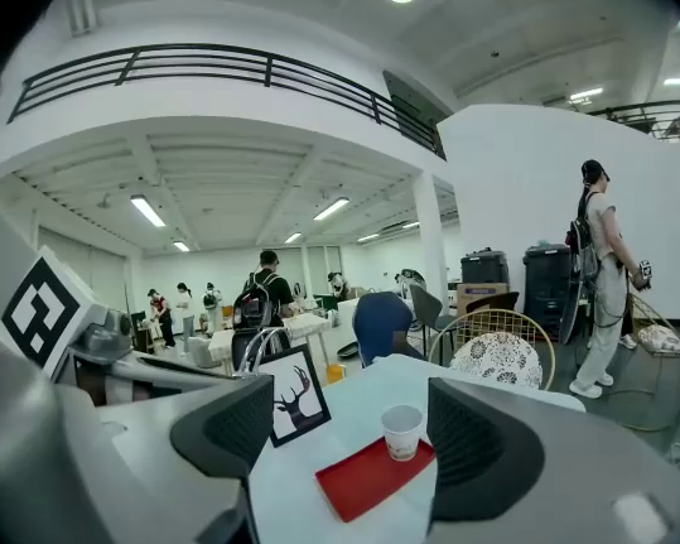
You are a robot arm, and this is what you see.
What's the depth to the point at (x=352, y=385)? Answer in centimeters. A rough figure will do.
52 cm
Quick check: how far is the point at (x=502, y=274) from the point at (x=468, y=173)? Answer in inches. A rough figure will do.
67 in
